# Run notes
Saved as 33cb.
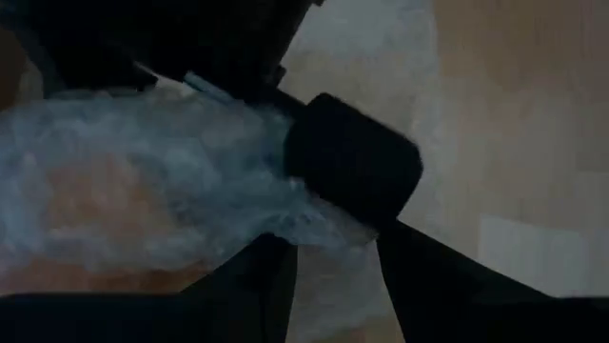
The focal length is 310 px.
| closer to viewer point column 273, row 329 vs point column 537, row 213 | point column 273, row 329 |
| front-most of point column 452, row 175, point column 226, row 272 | point column 226, row 272 |
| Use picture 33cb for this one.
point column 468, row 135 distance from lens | 17.3 cm |
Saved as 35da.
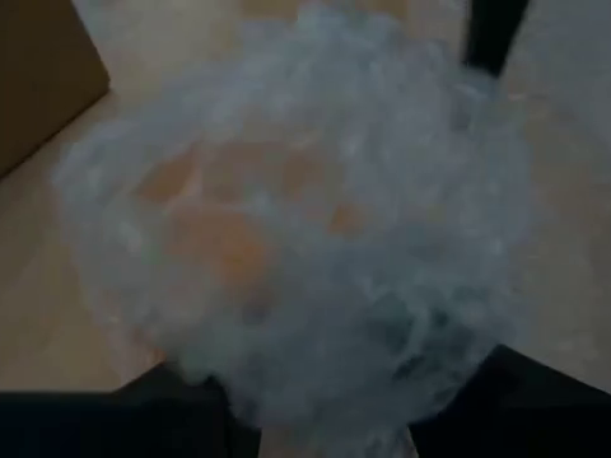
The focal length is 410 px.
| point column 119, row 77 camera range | 31.4 cm |
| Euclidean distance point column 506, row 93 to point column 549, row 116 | 3.0 cm |
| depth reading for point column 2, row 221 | 22.6 cm |
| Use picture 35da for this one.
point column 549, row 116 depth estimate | 23.8 cm |
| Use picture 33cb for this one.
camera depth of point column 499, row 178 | 15.8 cm |
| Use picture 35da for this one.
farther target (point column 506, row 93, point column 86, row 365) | point column 506, row 93 |
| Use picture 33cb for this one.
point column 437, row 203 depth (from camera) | 15.6 cm |
